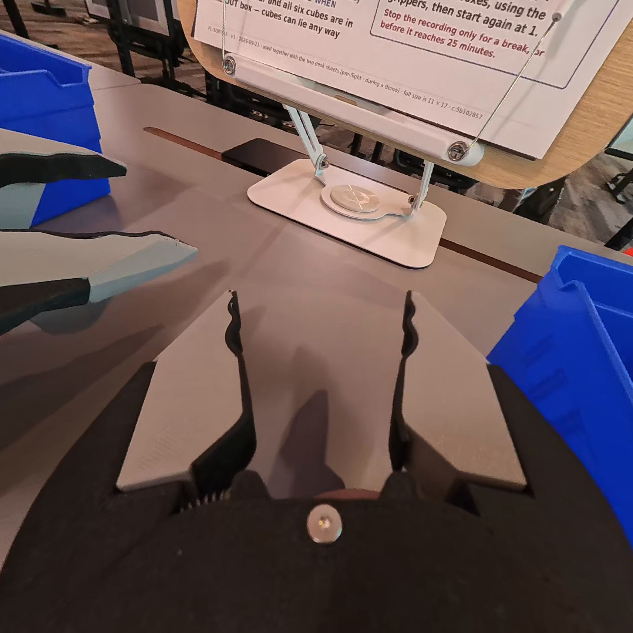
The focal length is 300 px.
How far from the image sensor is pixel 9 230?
0.361ft

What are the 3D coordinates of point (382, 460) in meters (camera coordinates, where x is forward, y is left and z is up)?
(0.173, -0.039, -0.084)

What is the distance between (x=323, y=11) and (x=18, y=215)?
228mm

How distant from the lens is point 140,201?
0.31 meters

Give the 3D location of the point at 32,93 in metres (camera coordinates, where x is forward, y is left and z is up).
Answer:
(0.212, 0.196, 0.154)

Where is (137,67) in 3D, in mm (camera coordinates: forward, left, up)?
(3097, 1813, 2535)

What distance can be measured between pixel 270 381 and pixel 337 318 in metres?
0.08

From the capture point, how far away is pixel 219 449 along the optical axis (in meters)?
0.07

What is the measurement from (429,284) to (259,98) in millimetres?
2124

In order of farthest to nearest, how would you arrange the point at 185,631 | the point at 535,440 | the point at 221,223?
the point at 221,223
the point at 535,440
the point at 185,631

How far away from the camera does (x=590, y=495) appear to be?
5.6 cm

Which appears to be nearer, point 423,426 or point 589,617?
point 589,617

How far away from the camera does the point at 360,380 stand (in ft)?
0.68

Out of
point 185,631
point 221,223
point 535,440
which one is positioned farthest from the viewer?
point 221,223

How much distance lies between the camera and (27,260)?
108mm

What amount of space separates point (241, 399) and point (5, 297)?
8.9cm

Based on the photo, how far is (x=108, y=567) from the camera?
4.8 cm

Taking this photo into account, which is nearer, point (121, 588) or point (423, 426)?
point (121, 588)

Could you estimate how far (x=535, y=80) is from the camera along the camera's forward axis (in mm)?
173

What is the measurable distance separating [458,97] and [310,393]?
0.703 feet

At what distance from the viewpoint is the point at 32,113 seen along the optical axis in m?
0.22

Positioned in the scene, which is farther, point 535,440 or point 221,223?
point 221,223

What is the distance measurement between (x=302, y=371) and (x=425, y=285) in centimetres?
16.2
